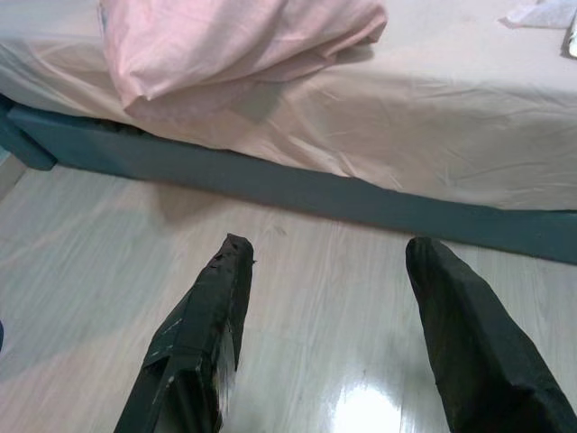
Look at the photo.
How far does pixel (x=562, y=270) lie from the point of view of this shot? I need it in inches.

About 30.3 inches

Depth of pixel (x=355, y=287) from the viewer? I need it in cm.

About 78.8 centimetres

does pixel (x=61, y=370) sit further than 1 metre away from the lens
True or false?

False

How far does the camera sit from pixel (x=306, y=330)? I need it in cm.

About 74.8 centimetres

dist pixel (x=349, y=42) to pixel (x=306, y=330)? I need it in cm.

About 53.1 centimetres

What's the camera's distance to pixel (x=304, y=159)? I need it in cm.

About 65.8 centimetres

